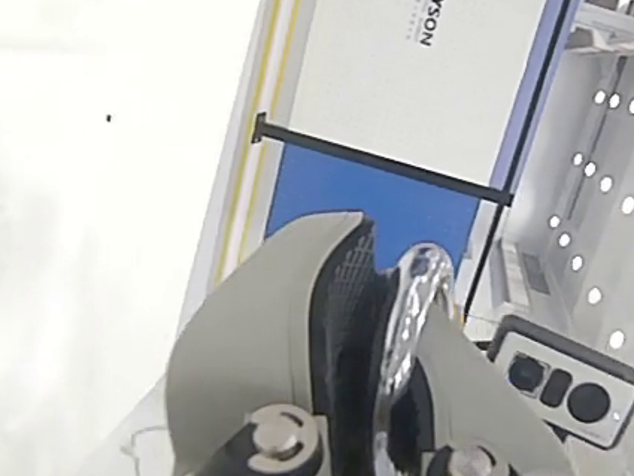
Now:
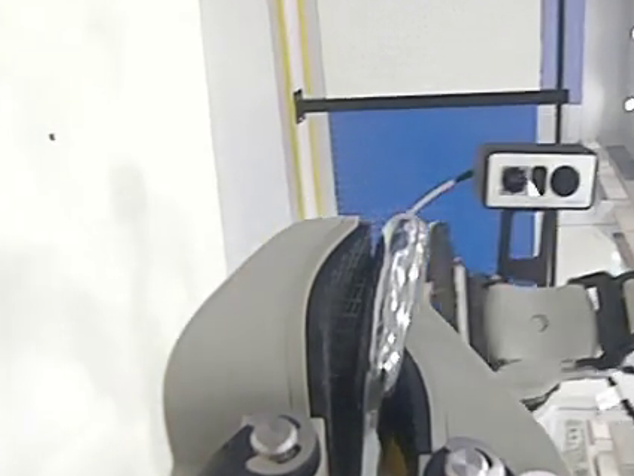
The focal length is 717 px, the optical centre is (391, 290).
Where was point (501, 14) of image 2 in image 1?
[473, 106]
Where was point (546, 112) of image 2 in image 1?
[487, 208]
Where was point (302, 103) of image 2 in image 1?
[262, 126]
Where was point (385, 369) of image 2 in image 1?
moved
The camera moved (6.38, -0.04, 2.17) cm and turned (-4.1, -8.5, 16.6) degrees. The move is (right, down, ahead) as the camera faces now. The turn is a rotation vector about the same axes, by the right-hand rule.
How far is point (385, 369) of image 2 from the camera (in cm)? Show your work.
Same point in image 1: it moved, so can't triangulate
Estimated depth ≈ 11.7 cm
